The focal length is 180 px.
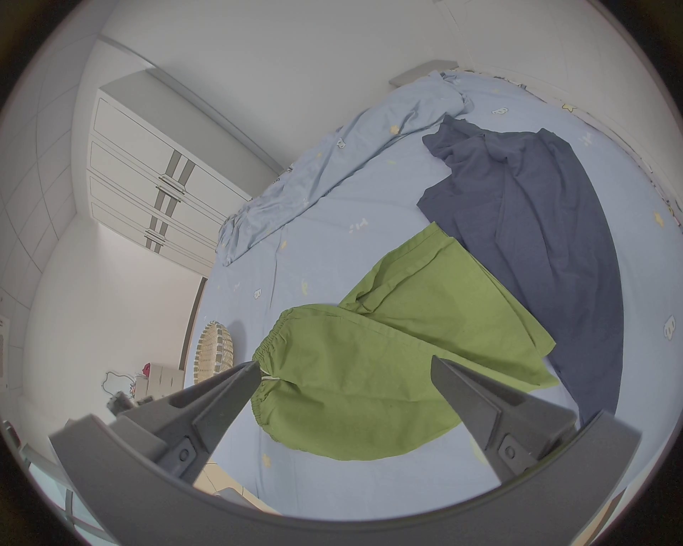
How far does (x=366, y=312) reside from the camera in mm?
312

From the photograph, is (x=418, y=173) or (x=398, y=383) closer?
(x=398, y=383)

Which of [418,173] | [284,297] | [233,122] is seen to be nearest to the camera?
[418,173]

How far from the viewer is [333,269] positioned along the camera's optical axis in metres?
0.421

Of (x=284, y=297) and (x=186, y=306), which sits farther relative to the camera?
(x=186, y=306)

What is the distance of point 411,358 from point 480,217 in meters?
0.245

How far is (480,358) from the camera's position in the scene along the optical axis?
6.94 inches

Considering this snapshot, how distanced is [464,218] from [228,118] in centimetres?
176.9

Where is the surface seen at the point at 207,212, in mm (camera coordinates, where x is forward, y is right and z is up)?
(1256, -1083, 491)

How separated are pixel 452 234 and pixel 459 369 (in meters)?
0.272

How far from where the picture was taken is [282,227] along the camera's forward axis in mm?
695

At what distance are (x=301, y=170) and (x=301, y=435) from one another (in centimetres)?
84.5

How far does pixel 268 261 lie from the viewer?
0.645 meters

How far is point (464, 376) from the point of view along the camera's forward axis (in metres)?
0.063

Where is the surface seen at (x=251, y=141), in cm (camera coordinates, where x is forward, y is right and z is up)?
(125.6, -75.2, 110.8)

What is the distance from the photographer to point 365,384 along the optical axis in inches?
10.24

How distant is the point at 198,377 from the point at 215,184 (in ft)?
3.921

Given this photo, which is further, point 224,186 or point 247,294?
point 224,186

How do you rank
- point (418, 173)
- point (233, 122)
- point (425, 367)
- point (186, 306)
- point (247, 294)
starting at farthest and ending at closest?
point (186, 306), point (233, 122), point (247, 294), point (418, 173), point (425, 367)

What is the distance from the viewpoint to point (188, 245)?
1538mm

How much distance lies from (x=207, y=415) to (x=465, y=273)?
30.1 cm

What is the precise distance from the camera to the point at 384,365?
25.6 centimetres

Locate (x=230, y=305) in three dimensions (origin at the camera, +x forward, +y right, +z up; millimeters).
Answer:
(708, -468, -137)
